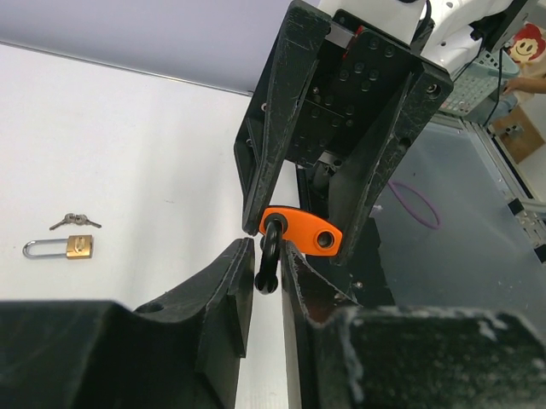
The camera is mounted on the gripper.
Prompt: camera distance: the orange padlock at (300, 230) less than the black shackle at (269, 261)? Yes or no?
Response: No.

Prompt: Which one is deeper in the image, the bench at (129, 152) or the loose keys at (76, 221)?
Response: The bench.

Prompt: Going by depth from the camera, is the brass padlock at (79, 247) the nearer one relative to pixel (238, 96)? Yes or no?
Response: Yes.

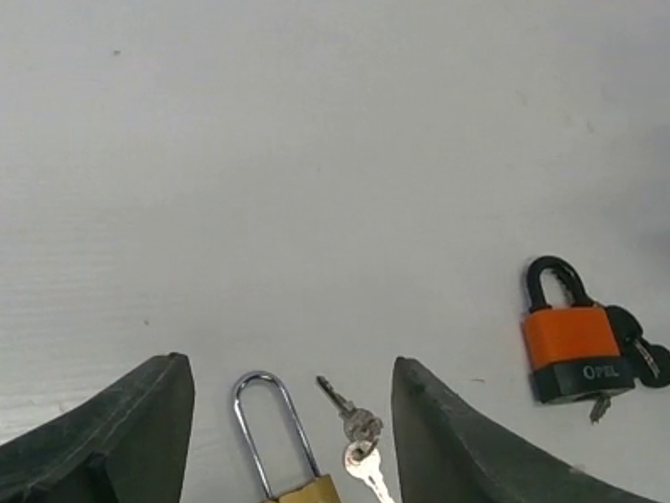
Prompt: camera distance: the brass padlock at (300, 491) less than pixel (547, 346)? Yes or no?
Response: Yes.

Prompt: Which one is deeper in the image, the orange padlock at (571, 339) or pixel (95, 258)?
Response: The orange padlock at (571, 339).

Prompt: Going by depth from the camera, is pixel (559, 332) the nearer one relative to pixel (450, 414)? Yes or no?
Response: No.

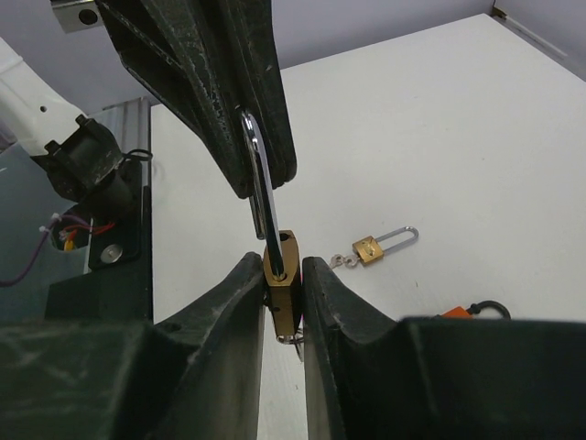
Prompt: camera distance: the chrome shackle at (268, 220) less than the table at (439, 119)? Yes or no?
Response: Yes.

Prompt: Which one is deeper in the image, the padlock at (280, 255) or pixel (411, 222)?
Response: Pixel (411, 222).

Prompt: Going by depth from the camera, is pixel (297, 195) the nearer one relative to pixel (185, 30)? Yes or no?
Response: No.

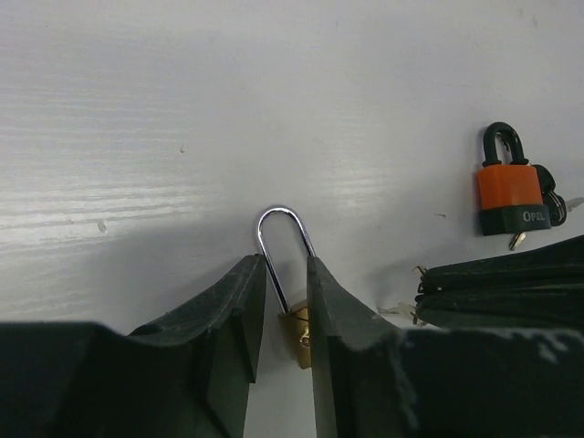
Prompt: camera distance: the orange padlock at (509, 187) less than pixel (136, 172)? Yes or no?
Response: No.

Prompt: Which one is deeper in the image, pixel (37, 311) or pixel (381, 171)?
Response: Pixel (381, 171).

Prompt: Going by depth from the camera, is pixel (288, 157) the nearer one relative to pixel (80, 266)? Yes or no?
Response: No.

